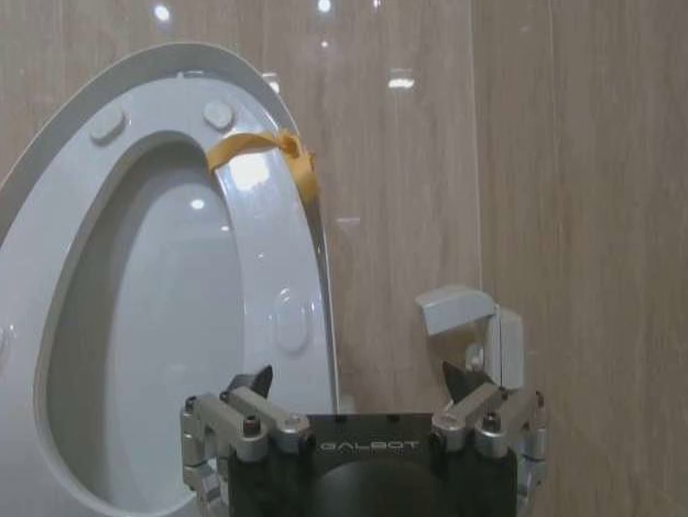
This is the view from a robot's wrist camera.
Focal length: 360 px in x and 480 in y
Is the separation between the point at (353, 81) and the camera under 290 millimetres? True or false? false
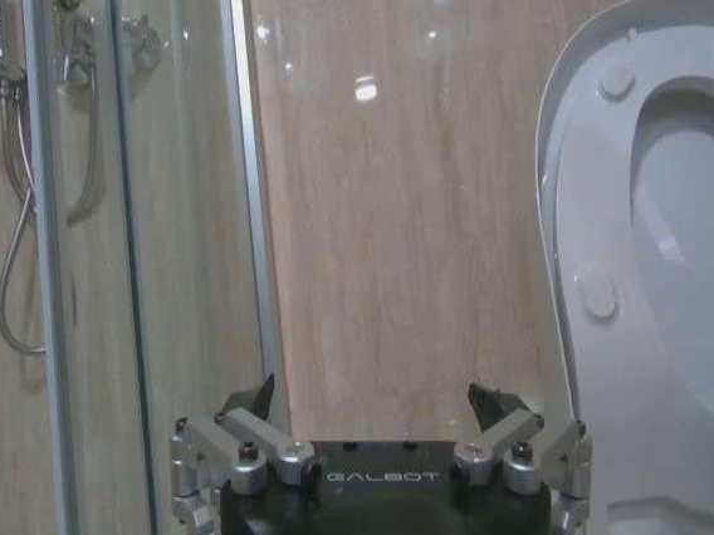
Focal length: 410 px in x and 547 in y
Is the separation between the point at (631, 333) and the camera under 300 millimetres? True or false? false
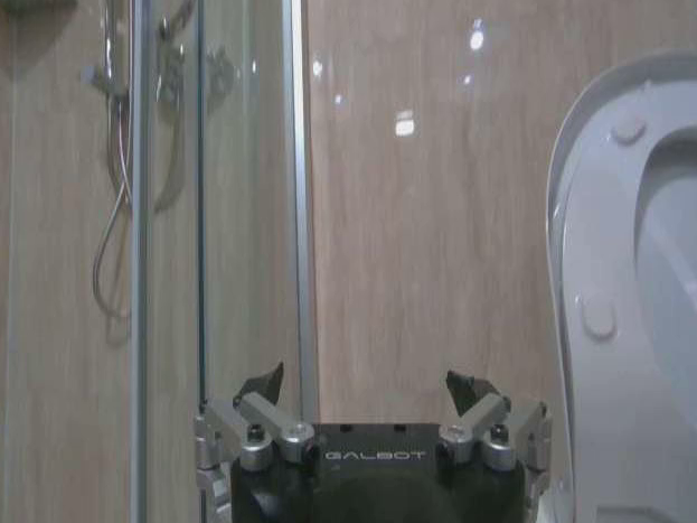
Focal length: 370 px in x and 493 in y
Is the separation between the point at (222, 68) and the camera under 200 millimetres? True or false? false
